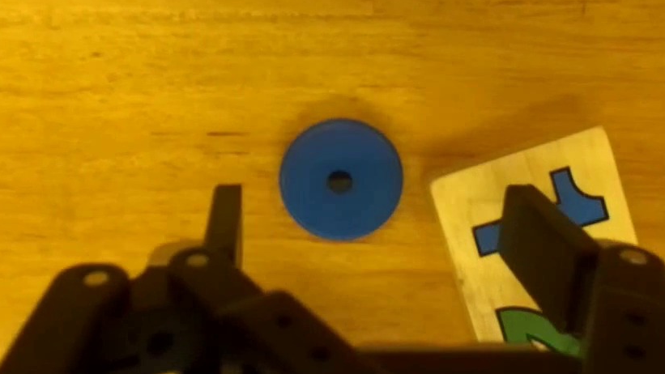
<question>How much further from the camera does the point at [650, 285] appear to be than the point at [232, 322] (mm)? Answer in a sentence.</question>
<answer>Measured from the camera, the point at [650, 285] sits behind the point at [232, 322] by 28 mm.</answer>
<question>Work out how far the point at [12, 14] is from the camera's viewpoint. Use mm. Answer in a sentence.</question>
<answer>The point at [12, 14] lies at roughly 179 mm from the camera.</answer>
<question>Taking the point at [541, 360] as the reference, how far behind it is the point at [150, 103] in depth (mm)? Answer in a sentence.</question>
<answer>The distance from the camera to the point at [150, 103] exceeds that to the point at [541, 360] by 86 mm.</answer>
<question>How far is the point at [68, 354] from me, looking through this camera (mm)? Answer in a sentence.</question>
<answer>The point at [68, 354] appears at a camera distance of 89 mm.</answer>
